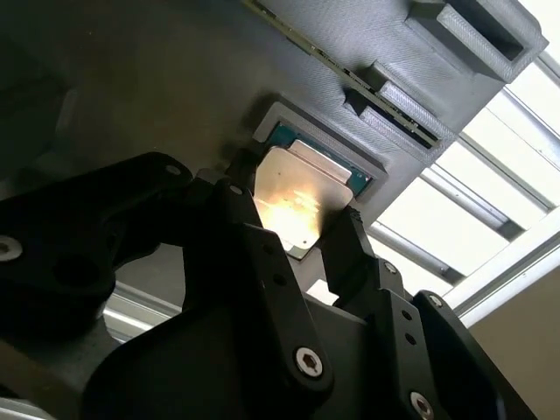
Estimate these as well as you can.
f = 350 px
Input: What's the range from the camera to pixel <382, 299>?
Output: 99 mm
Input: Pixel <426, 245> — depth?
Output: 188 mm
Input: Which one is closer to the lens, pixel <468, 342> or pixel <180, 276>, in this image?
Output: Pixel <468, 342>
